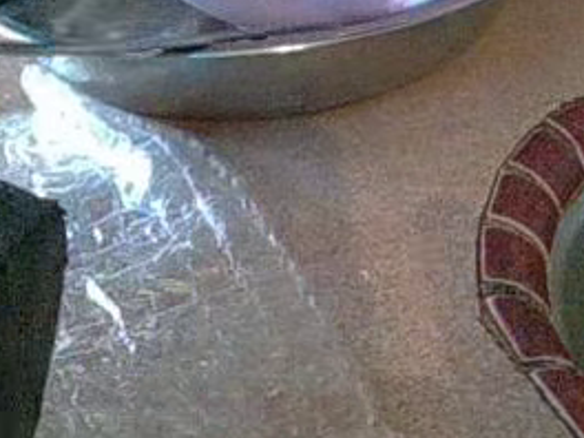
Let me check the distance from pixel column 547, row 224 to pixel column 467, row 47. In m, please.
Approx. 0.071 meters

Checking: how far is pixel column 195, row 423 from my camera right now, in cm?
Approx. 16.0 centimeters

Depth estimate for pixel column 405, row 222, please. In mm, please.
Approx. 199 millimeters

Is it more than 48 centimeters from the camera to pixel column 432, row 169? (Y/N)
N

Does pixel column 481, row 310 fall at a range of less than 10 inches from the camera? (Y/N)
Y

